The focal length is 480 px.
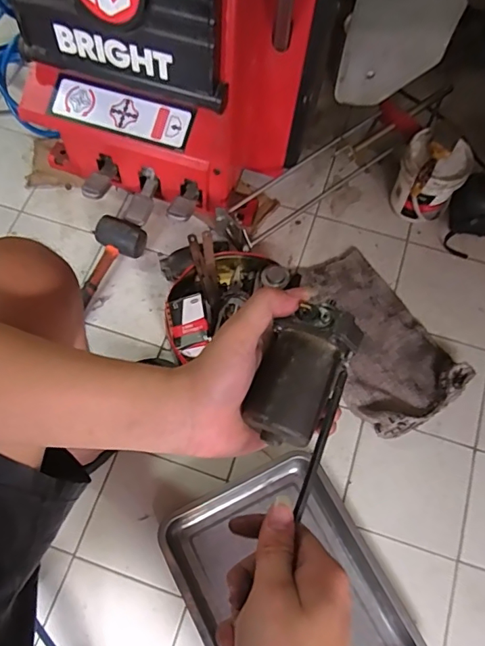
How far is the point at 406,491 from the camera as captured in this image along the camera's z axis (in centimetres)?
80.0

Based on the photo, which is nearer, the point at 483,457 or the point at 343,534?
the point at 343,534

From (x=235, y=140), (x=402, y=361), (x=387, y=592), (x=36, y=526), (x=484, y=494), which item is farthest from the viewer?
(x=235, y=140)

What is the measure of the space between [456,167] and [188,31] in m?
0.561

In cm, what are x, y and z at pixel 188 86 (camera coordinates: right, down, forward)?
(-8.7, -35.2, 78.4)

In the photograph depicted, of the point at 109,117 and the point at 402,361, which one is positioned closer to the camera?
the point at 109,117

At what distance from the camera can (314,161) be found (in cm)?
109.9

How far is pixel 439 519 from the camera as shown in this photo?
78.3 cm

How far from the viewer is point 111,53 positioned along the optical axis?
77.0 centimetres

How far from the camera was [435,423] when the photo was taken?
0.861 m

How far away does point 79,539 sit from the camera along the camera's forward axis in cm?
72.3

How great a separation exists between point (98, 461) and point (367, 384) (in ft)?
1.625

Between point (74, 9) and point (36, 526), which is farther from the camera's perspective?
point (74, 9)

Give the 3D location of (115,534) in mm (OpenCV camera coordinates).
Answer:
(-211, 354, 734)

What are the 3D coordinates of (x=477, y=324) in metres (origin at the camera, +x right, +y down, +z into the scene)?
(0.452, 0.013, 0.970)

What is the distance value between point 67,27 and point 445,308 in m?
0.803

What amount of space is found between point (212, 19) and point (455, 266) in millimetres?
650

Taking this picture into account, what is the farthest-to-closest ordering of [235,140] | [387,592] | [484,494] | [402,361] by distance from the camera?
[235,140] → [402,361] → [484,494] → [387,592]

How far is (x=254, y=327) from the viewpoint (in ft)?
1.002

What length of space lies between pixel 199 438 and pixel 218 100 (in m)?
0.628

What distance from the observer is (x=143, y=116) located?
0.822 meters

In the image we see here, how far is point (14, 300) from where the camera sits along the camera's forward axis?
0.360 meters

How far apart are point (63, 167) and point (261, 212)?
17.29 inches
